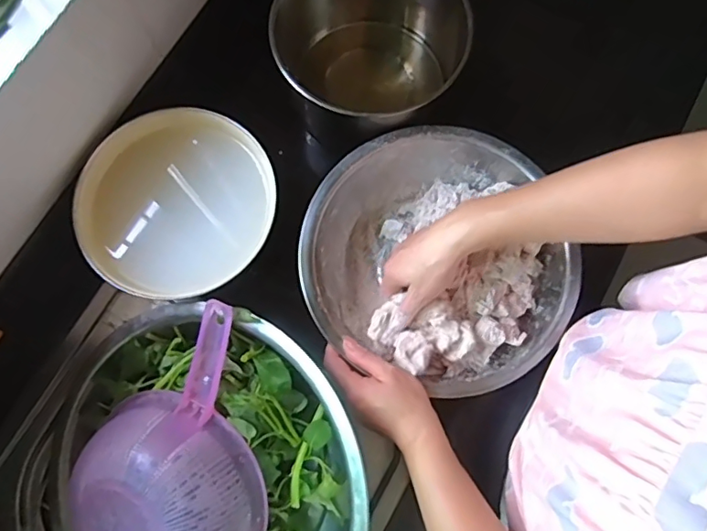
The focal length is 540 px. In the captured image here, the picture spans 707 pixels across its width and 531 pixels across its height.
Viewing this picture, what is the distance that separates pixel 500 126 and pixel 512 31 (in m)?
0.167

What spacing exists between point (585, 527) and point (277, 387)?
0.288 metres

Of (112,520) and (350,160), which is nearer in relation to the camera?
(112,520)

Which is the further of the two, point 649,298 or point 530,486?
point 649,298

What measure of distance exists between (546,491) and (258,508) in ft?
0.923

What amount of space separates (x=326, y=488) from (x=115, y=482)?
0.658 ft

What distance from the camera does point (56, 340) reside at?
0.738 metres

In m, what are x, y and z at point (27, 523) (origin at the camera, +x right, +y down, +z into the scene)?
(-0.357, 0.282, 0.590)

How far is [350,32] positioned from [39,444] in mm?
623

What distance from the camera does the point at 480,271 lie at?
0.553 m

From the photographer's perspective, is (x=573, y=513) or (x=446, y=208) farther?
(x=446, y=208)

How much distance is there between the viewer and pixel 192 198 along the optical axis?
1.957ft

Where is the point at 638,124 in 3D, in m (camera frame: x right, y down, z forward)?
(0.467, -0.230, 0.882)

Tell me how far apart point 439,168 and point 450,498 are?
14.22 inches

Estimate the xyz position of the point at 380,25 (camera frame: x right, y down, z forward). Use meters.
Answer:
(0.034, -0.307, 0.689)

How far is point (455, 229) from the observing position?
1.565ft

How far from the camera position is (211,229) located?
0.608 m

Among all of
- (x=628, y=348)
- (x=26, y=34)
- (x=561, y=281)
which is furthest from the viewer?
(x=561, y=281)

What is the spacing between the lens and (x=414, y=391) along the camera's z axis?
500mm

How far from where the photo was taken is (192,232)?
0.603 meters

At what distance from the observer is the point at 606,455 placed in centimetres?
33.7

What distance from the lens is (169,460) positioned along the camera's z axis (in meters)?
0.488

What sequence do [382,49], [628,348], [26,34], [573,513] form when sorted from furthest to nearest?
[382,49] → [26,34] → [628,348] → [573,513]
